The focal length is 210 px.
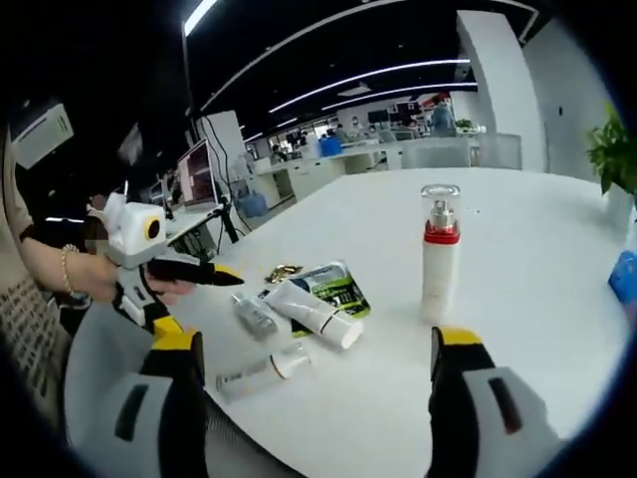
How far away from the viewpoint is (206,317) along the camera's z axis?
35.6cm

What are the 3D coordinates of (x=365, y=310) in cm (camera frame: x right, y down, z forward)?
(7.0, 10.2, 28.0)

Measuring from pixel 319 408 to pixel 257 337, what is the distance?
15.6cm

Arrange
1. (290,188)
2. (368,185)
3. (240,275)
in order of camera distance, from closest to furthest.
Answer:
1. (240,275)
2. (368,185)
3. (290,188)

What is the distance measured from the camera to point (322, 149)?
112.90 inches

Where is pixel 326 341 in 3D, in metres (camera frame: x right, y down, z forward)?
(0.014, 0.135, 0.253)

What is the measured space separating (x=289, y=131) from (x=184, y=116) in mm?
5586

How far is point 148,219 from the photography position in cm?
17.4

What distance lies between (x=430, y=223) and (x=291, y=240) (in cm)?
43.3

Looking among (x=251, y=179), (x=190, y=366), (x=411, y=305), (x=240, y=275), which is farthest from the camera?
(x=251, y=179)

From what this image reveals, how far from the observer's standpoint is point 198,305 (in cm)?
39.8

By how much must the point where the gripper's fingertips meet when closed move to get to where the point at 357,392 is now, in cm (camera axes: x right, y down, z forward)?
(3.2, 10.8, 4.6)

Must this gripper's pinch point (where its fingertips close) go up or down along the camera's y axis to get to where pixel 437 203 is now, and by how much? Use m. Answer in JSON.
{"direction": "up", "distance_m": 0.088}

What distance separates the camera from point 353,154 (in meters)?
2.517

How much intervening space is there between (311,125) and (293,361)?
6.068m

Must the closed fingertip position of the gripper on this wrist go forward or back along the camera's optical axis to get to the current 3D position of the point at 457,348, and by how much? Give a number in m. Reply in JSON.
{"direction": "back", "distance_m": 0.060}

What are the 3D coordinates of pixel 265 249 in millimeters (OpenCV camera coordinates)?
(-143, 31, 571)

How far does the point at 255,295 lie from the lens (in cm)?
38.8

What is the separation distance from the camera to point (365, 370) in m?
0.197

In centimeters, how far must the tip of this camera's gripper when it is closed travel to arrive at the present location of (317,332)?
13.9

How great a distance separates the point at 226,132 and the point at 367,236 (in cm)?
495.4

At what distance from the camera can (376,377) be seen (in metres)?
0.184

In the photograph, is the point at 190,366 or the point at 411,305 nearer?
the point at 190,366

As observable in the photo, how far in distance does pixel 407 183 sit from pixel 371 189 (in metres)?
0.152

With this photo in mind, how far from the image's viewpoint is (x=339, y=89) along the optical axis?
467.3 centimetres

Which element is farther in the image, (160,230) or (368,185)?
(368,185)

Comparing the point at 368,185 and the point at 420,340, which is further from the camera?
the point at 368,185
